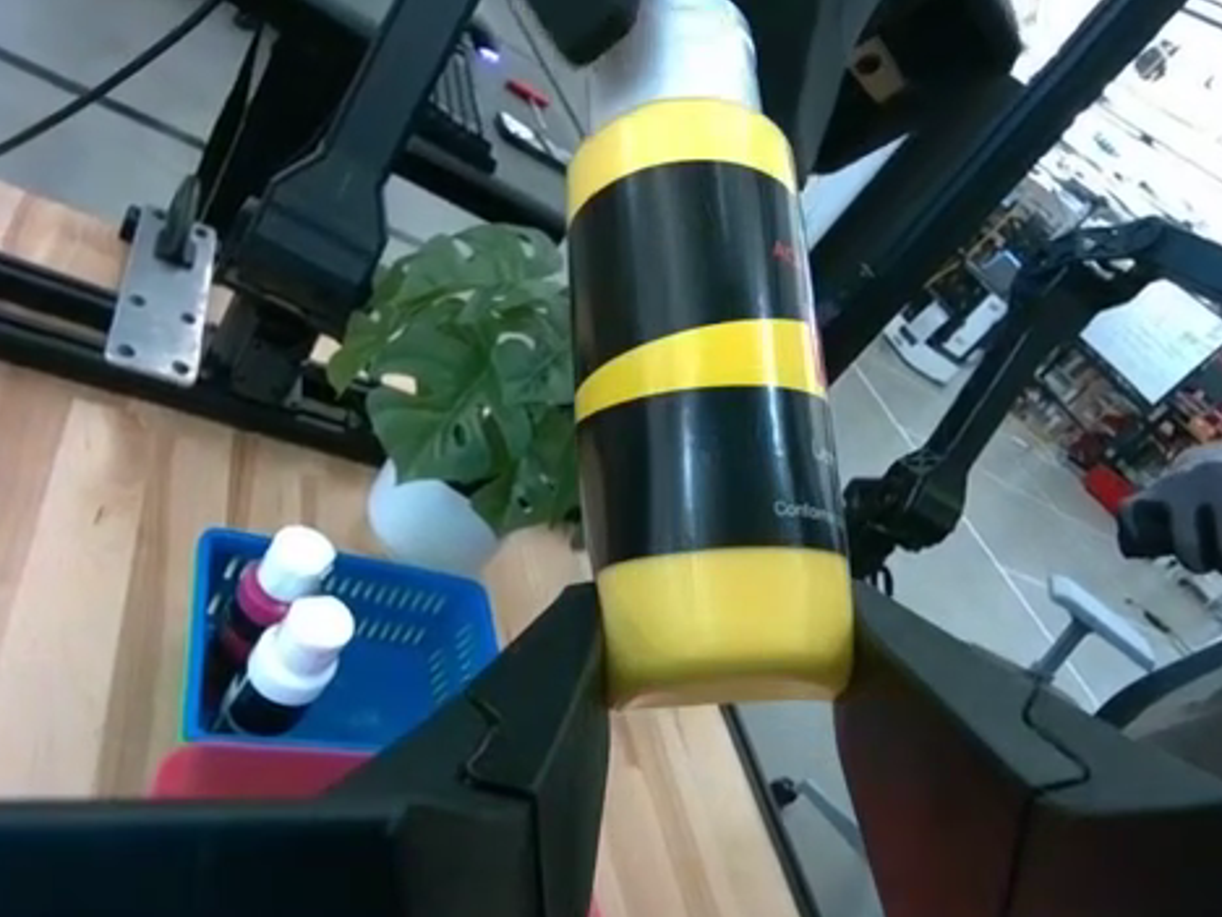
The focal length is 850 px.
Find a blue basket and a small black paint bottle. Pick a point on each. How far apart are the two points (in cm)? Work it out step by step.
Blue basket: at (424, 641), depth ≈ 48.9 cm
Small black paint bottle: at (280, 683), depth ≈ 34.3 cm
Difference across the image ≈ 2.4 cm
Depth difference = 48.9 - 34.3 = 14.6 cm
Distance = √(difference across the image² + depth difference²) = √(2.4² + 14.6²) = 14.8 cm
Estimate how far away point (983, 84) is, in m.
0.205
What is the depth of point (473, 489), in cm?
45.3
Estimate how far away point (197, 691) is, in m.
0.336
